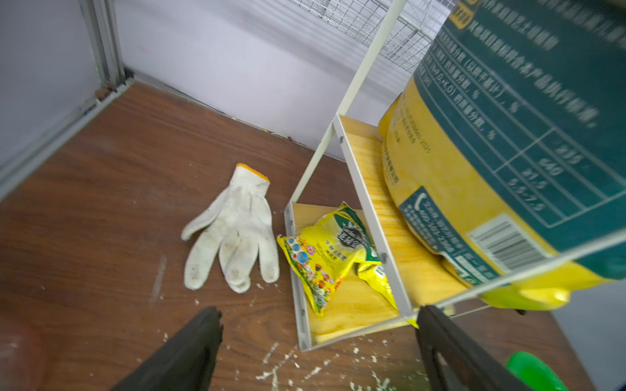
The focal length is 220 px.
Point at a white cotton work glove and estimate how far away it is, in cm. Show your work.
Location: (238, 232)
Opposite edges: (181, 233), (271, 225)
Apparent size = √((271 - 181)² + (233 - 225)²) = 90 px
Real size ≈ 12.6 cm
Depth = focal length · real size / apparent size = 220 · 12.6 / 90 = 30.8 cm
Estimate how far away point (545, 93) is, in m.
0.104
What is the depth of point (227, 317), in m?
0.275
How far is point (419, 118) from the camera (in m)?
0.167
